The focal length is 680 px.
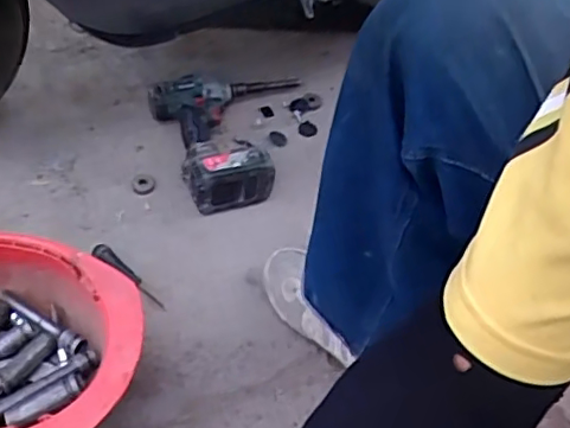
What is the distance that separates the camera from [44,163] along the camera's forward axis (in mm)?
940

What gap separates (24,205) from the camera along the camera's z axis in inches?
35.15

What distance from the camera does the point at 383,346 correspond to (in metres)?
0.414

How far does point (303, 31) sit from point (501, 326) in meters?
1.009

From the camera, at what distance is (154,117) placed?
103.9 cm

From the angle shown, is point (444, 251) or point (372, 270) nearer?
point (444, 251)

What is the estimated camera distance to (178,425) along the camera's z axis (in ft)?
2.478

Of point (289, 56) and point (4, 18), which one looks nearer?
point (4, 18)

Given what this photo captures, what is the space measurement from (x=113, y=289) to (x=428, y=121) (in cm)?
37.2

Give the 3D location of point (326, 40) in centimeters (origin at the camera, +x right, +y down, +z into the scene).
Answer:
(7.5, -31.9, 126.5)

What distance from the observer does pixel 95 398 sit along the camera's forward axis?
61.3 cm

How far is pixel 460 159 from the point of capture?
49.1 centimetres

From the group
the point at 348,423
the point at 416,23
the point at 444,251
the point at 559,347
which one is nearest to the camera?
the point at 559,347

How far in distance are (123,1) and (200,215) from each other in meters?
0.306

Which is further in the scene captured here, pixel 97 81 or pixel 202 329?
pixel 97 81

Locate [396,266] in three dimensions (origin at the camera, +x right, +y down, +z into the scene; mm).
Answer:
(97, 46, 605)

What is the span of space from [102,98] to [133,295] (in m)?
0.473

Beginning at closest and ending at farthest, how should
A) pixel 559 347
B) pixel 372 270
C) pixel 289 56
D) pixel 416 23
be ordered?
pixel 559 347
pixel 416 23
pixel 372 270
pixel 289 56

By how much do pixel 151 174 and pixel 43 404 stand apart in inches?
15.73

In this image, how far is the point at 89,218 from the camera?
905mm

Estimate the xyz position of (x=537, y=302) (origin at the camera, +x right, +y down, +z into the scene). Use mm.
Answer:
(117, 42, 329)

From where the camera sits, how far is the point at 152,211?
36.58 inches

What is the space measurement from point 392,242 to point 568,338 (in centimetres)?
26.7
